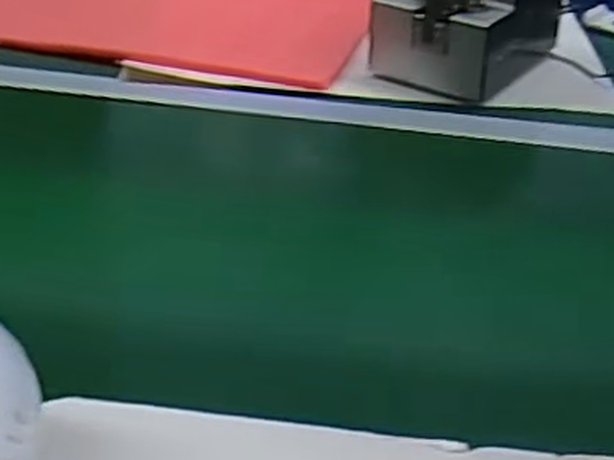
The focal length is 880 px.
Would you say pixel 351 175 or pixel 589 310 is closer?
pixel 589 310

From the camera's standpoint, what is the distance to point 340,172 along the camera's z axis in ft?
4.08

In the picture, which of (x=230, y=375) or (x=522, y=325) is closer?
(x=522, y=325)

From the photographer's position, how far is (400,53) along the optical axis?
2.732ft

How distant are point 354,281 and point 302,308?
85 mm

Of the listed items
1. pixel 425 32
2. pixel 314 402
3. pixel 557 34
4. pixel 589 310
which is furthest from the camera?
pixel 314 402

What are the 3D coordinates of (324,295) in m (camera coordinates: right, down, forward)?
(0.025, 0.092, 1.241)

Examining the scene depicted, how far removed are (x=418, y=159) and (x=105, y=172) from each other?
1.460 ft

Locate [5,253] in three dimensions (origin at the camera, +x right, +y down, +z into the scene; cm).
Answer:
(-41.5, 3.1, 124.1)

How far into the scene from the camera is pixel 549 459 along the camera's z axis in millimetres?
442

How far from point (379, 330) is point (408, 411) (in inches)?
4.51

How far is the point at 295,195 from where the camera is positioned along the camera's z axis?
1260 millimetres

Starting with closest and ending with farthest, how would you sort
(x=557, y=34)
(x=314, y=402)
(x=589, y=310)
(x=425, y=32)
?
1. (x=425, y=32)
2. (x=557, y=34)
3. (x=589, y=310)
4. (x=314, y=402)

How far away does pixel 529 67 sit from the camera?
2.944 feet

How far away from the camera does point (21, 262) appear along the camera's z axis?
4.084 feet

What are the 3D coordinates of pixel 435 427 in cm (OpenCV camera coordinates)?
(16.9, 25.9, 115.2)

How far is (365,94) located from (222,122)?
1.537ft

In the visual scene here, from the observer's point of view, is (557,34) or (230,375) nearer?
(557,34)

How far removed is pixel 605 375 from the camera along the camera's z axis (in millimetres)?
1039

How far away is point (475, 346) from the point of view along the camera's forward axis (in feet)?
3.74

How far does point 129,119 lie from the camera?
49.99 inches

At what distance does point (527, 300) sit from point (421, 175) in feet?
0.74

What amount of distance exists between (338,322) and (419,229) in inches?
6.85
